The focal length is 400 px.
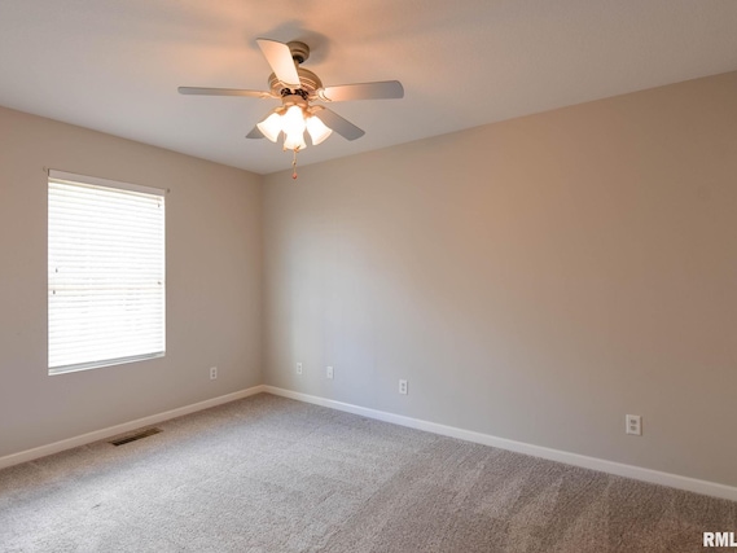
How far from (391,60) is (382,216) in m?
1.62

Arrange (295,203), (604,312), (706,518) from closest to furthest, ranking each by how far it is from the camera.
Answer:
1. (706,518)
2. (604,312)
3. (295,203)

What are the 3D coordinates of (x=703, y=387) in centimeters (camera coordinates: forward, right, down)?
(249, 201, 67)

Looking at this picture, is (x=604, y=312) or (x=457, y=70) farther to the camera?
(x=604, y=312)

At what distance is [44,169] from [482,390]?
373cm

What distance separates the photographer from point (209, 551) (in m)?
1.89

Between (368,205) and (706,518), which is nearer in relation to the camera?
(706,518)

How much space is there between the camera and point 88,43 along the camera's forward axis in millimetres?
1974

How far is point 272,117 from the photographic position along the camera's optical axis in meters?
2.11

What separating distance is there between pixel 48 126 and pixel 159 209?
998 mm

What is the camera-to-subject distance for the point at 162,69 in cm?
224

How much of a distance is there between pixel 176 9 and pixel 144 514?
102 inches

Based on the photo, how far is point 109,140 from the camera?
321 cm

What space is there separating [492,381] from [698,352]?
4.17 ft

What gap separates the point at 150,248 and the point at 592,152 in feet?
12.0

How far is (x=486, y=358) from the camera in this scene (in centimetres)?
319

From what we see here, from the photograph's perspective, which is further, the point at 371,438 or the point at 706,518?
the point at 371,438

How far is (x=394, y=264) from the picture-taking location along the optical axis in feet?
11.9

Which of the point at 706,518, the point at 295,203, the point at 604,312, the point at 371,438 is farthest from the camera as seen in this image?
the point at 295,203

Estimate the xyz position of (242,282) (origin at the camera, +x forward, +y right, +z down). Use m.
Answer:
(4.36, -1.40, 0.07)

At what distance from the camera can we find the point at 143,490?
2403 millimetres

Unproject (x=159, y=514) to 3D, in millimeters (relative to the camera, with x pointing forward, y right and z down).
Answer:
(2170, -1168, 1333)

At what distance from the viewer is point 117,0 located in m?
1.69
